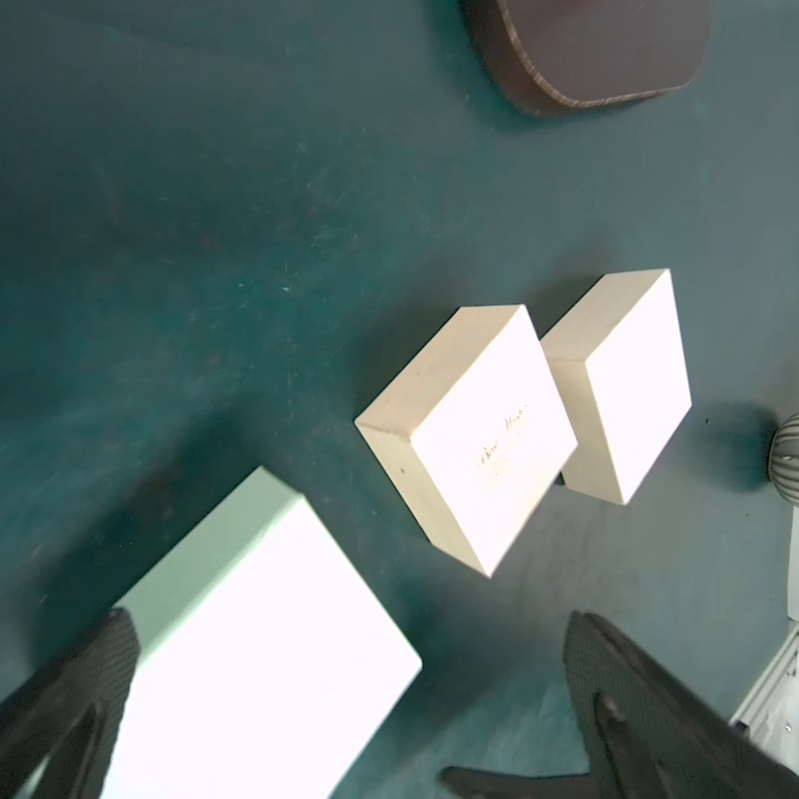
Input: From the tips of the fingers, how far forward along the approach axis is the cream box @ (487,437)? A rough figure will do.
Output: Roughly 0.09 metres.
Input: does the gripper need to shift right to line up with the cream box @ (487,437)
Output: Yes.
